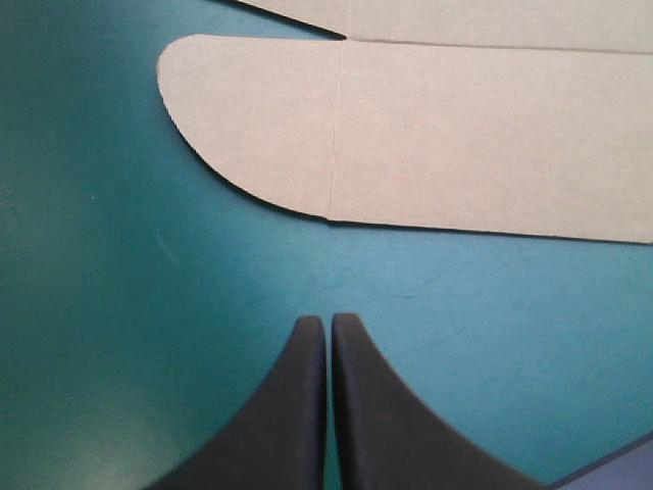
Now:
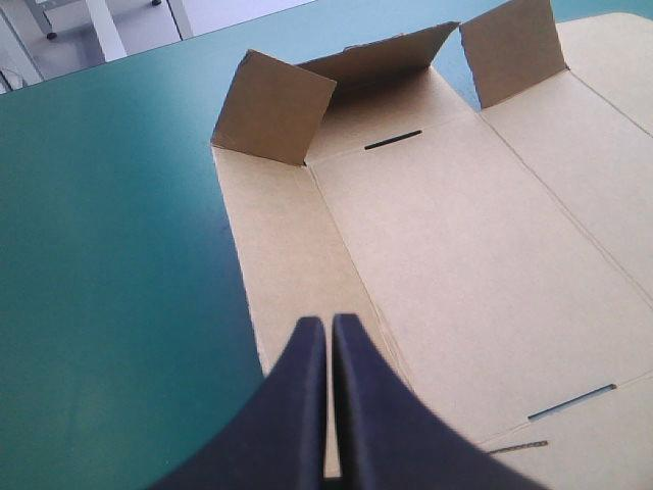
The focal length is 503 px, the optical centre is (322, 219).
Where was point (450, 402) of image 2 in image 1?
[390, 130]
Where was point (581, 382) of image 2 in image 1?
[554, 105]
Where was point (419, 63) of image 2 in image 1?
out of view
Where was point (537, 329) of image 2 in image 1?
[510, 42]
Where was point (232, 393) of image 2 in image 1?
[101, 119]
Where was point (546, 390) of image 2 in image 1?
[510, 114]
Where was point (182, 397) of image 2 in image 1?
[31, 123]
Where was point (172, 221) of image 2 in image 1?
out of view
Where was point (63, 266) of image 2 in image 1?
out of view
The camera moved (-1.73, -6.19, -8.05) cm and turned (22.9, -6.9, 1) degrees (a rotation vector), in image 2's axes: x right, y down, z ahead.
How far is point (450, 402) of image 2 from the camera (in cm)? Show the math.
Same point in image 1: (390, 130)
Lens distortion: small
Without the rotation = (390, 130) rotated by (-22.9, 6.9, -1) degrees = (455, 333)
Parallax in y = 333 - 402 = -69 px
Pixels from centre = 333 - 219 = 114 px
Depth = (focal length * move down - pixels from centre * move ahead) / parallax = (503 * (-6.19) - 114 * (-8.05)) / (-69) = (-3113.57 - (-917.7)) / (-69) = -2195.87 / (-69) = 31.8 cm
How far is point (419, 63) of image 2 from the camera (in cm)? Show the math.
Same point in image 1: out of view, so can't triangulate
Depth ~ 55.4 cm
